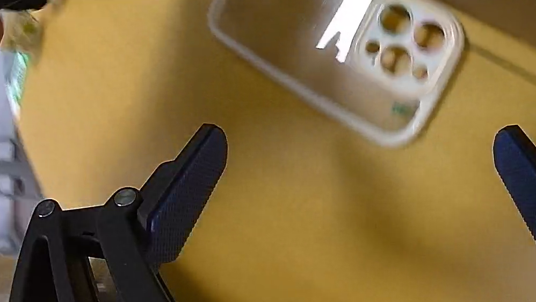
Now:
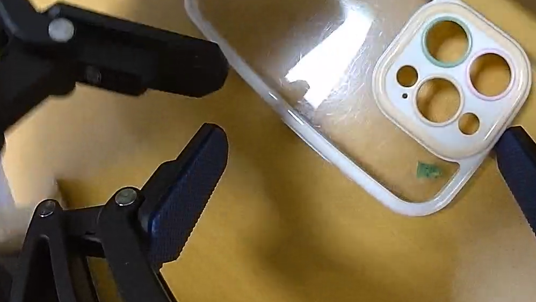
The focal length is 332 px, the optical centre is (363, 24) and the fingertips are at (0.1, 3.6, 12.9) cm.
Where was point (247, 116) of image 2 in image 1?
[263, 93]
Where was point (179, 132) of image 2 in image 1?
[194, 123]
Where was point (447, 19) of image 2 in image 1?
[393, 4]
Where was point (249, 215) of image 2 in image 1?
[274, 165]
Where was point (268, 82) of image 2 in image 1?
[275, 67]
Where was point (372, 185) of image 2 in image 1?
[360, 126]
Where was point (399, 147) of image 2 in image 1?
[376, 97]
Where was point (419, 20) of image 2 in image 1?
[374, 8]
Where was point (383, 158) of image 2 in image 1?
[365, 106]
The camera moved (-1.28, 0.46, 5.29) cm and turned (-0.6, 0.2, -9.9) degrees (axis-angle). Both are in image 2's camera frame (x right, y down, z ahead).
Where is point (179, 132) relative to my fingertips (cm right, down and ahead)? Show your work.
Same point in image 1: (194, 123)
Lens distortion: too large to triangulate
Estimated depth: about 12.9 cm
Right of the camera: about -8.4 cm
Down from the camera: about 4.9 cm
Offset = (right, down, depth) - fingertips = (-8.4, 4.9, 12.9) - (0.1, 3.6, 12.9) = (-8.5, 1.3, 0.0) cm
Between the fingers? no
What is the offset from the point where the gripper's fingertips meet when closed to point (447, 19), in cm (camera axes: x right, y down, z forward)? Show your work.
Same point in image 1: (393, 4)
Lens distortion: small
With the camera's turn undone = (393, 4) rotated by (0.6, -0.2, 9.9) degrees = (395, 6)
Shift in x = 395 - 447 = -52 px
Pixels from centre = 395 - 363 = 32 px
Depth = (focal length * move right - pixels from centre * move ahead) / shift = (332 * (-1.28) - 32 * 5.29) / (-52) = (-424.96 - 169.28) / (-52) = -594.24 / (-52) = 11.4 cm
Right of the camera = (x - centre x) * depth / focal length = (447 - 363) * 11.4 / 332 = 2.9 cm
Down from the camera = (y - centre y) * depth / focal length = (19 - 24) * 11.4 / 332 = -0.2 cm
Offset = (right, down, depth) - fingertips = (2.9, -0.2, 11.4) - (0.1, 3.6, 12.9) = (2.8, -3.8, -1.5) cm
Between the fingers? no
